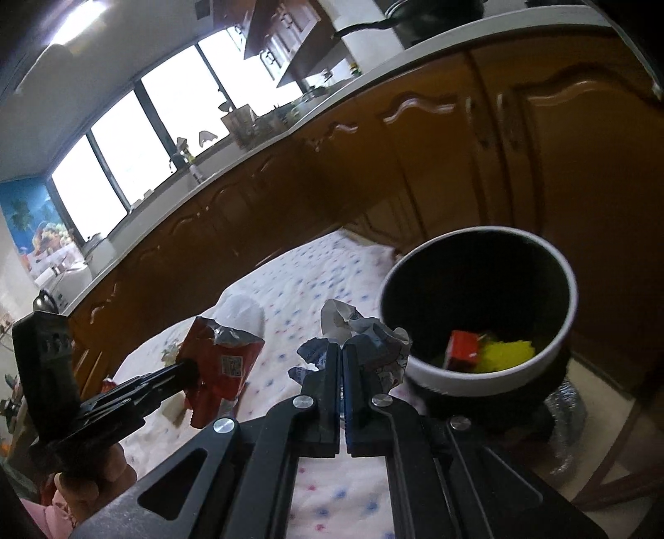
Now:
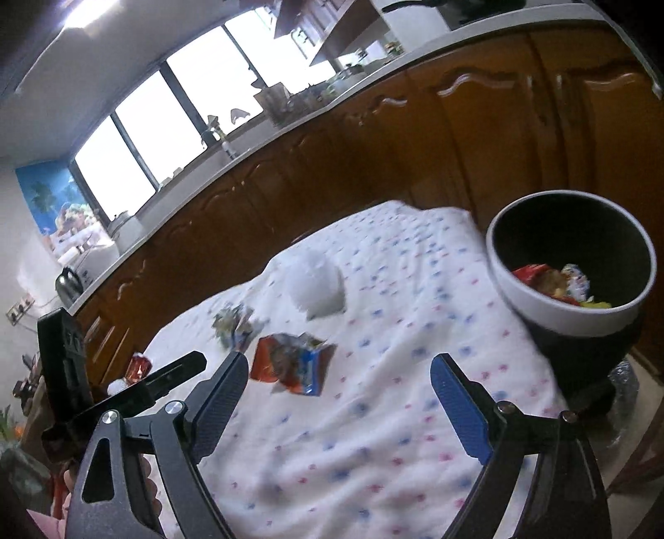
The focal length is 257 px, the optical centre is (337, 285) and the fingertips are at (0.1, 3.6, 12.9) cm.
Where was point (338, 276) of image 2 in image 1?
[260, 318]
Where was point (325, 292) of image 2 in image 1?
[245, 335]
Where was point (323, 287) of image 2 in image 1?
[243, 331]
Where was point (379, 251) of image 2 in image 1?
[298, 294]
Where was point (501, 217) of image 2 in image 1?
[403, 264]
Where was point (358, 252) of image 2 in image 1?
[282, 294]
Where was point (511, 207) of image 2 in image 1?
[418, 251]
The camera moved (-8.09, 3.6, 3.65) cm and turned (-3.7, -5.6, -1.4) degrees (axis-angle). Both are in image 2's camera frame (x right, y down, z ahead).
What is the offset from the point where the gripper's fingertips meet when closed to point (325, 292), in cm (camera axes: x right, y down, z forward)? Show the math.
Match in image 1: (245, 335)
Lens distortion: too large to triangulate
Estimated depth ≈ 30.7 cm
Right of the camera = (x − centre x) × depth ÷ focal length = (325 − 337) × 30.7 ÷ 257 = -1.4 cm
Down from the camera = (y − centre y) × depth ÷ focal length = (292 − 285) × 30.7 ÷ 257 = 0.8 cm
From the fingertips = (right, down, depth) − fingertips = (-1.4, 0.8, 30.7) − (0.1, 3.6, 12.9) = (-1.5, -2.8, 17.8) cm
Is that point where the fingertips would close? no
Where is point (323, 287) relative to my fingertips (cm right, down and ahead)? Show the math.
Match in image 1: (243, 331)
Lens distortion: too large to triangulate
Estimated depth ≈ 30.5 cm
Right of the camera = (x − centre x) × depth ÷ focal length = (323 − 337) × 30.5 ÷ 257 = -1.7 cm
Down from the camera = (y − centre y) × depth ÷ focal length = (287 − 285) × 30.5 ÷ 257 = 0.2 cm
From the fingertips = (right, down, depth) − fingertips = (-1.7, 0.2, 30.5) − (0.1, 3.6, 12.9) = (-1.8, -3.4, 17.6) cm
Is that point where the fingertips would close? no
